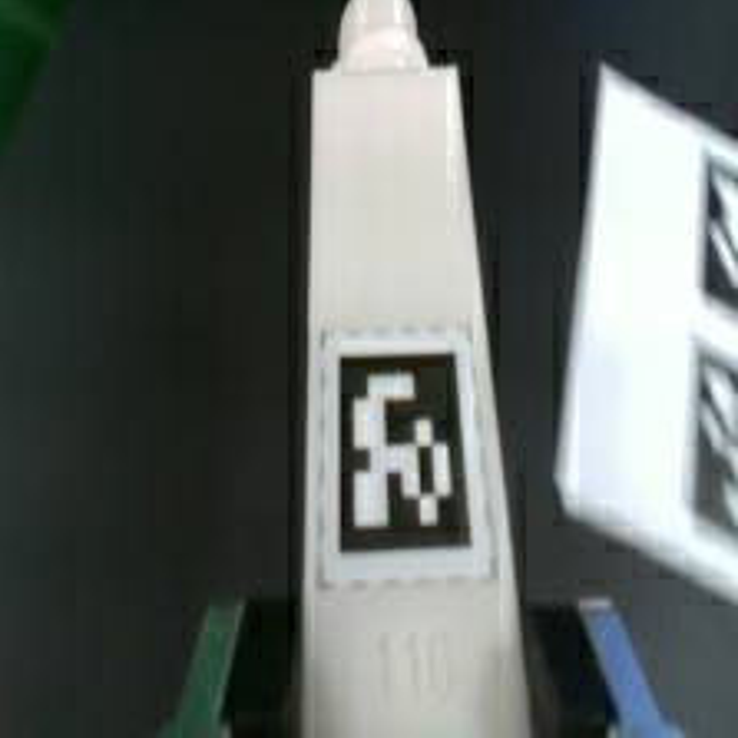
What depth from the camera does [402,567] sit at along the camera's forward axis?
80 mm

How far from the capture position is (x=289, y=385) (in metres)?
0.206

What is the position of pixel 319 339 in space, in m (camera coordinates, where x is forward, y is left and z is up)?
(0.091, 0.009, 0.003)

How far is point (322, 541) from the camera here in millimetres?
81

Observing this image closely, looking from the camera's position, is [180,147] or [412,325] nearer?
[412,325]

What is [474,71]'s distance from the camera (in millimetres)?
246

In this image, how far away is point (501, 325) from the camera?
0.727 ft

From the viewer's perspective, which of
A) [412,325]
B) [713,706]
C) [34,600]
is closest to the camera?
[412,325]

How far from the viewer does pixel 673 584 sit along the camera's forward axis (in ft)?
0.687

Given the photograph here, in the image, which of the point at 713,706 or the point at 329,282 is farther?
the point at 713,706

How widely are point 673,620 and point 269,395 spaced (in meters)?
0.167

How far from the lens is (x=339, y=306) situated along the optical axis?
0.307 feet

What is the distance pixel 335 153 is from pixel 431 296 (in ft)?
0.086

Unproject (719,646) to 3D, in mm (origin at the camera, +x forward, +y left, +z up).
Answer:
(207, -139, -62)

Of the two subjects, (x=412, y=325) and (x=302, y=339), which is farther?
(x=302, y=339)

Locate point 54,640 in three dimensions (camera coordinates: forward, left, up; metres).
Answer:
(0.180, 0.107, -0.052)

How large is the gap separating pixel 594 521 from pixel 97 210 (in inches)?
8.31

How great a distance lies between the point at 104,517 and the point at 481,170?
6.80 inches

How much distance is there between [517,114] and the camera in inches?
9.60

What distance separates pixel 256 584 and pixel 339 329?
0.115 m

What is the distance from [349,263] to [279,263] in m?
0.124

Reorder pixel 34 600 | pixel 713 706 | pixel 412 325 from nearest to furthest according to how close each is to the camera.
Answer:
pixel 412 325, pixel 34 600, pixel 713 706

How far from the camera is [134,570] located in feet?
0.612
